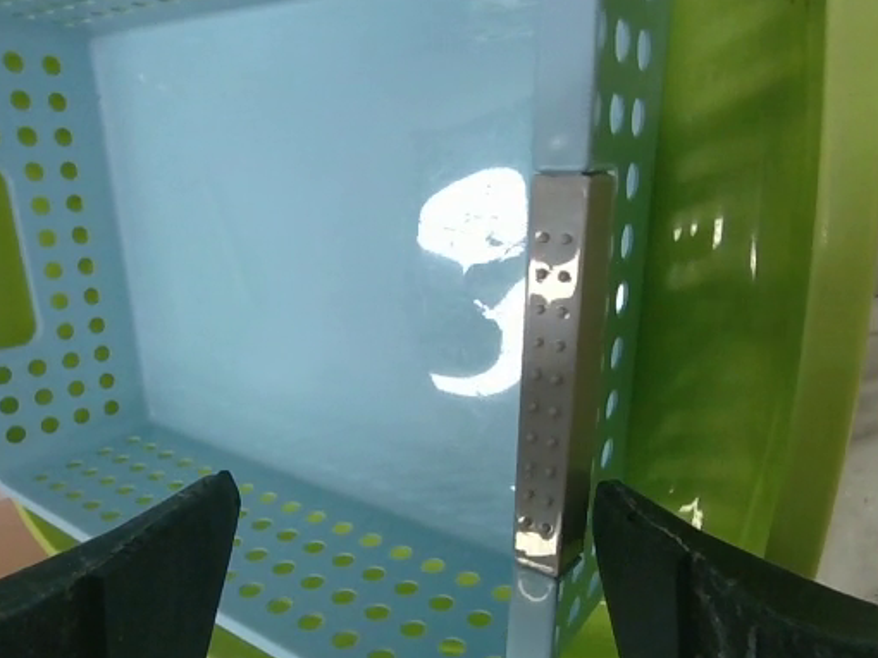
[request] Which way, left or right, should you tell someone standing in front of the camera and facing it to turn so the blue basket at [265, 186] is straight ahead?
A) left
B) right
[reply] B
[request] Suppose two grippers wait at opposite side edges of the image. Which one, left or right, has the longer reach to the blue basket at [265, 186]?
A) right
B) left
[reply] A
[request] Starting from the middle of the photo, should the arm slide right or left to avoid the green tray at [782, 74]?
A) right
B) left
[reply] B
